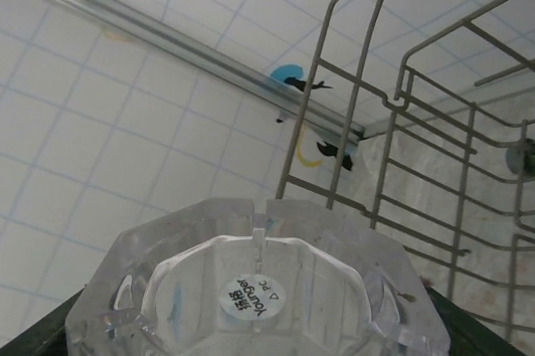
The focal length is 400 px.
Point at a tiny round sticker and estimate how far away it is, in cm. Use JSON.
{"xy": [252, 297], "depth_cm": 9.6}
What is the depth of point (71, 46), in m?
0.574
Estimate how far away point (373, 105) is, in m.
0.617
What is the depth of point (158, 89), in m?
0.611
